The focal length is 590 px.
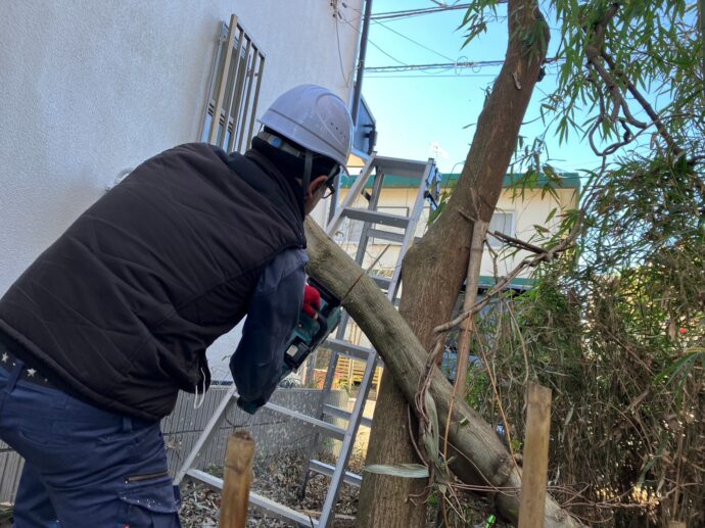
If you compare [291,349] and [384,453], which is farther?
[384,453]

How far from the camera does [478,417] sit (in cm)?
246

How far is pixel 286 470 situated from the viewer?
4508 mm

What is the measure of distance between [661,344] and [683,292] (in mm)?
255

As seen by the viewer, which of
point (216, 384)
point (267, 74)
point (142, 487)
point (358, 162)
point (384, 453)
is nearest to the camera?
point (142, 487)

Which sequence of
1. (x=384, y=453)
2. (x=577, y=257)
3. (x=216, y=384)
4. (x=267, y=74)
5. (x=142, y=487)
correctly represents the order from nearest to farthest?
(x=142, y=487) → (x=384, y=453) → (x=577, y=257) → (x=216, y=384) → (x=267, y=74)

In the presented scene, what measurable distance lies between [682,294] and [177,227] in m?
2.21

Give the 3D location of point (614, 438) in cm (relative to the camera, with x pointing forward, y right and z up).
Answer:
(262, 116, -77)

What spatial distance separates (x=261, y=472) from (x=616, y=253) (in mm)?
2884

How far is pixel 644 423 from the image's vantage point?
8.61 feet

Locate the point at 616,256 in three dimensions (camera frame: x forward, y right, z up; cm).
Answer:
(287, 128, 3)

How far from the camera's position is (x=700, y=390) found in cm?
245

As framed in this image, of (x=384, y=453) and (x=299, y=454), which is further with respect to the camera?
(x=299, y=454)

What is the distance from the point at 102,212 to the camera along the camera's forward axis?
149 centimetres

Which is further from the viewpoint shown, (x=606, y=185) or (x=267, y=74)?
(x=267, y=74)

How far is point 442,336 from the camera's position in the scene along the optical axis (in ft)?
8.34

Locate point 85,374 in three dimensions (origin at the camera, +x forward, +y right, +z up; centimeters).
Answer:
(135, -61, -25)

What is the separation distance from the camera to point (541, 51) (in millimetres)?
2834

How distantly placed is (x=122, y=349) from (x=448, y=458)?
157cm

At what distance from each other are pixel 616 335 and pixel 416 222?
1221 mm

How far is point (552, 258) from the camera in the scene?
262 cm

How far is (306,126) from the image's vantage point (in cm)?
177

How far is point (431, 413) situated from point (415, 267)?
0.73 meters
